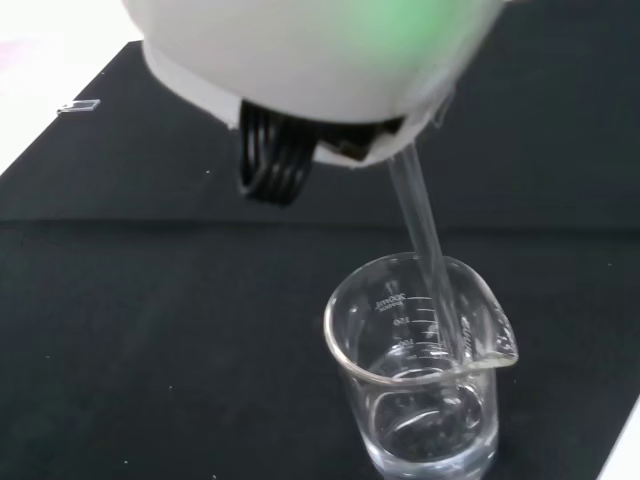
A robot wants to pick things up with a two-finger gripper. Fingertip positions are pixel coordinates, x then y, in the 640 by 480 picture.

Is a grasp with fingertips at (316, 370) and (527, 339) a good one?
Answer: Yes

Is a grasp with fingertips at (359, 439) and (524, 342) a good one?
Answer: Yes

